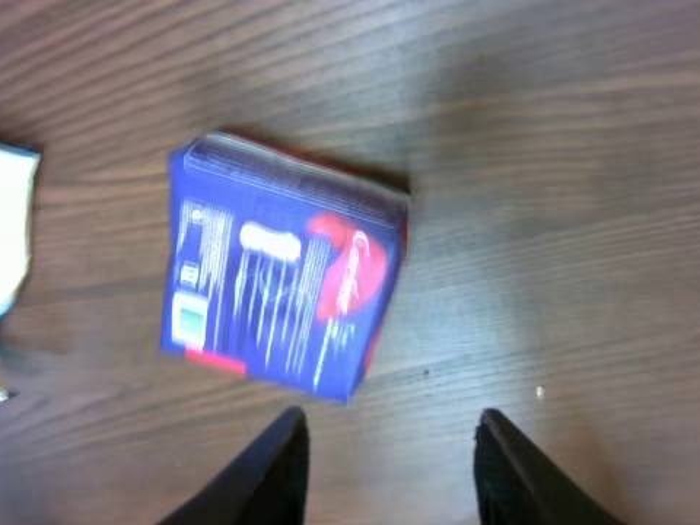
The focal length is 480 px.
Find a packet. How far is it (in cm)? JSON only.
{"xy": [288, 231], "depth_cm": 22.2}
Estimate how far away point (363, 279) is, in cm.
23.0
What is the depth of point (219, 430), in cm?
37.7
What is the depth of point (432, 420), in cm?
34.5
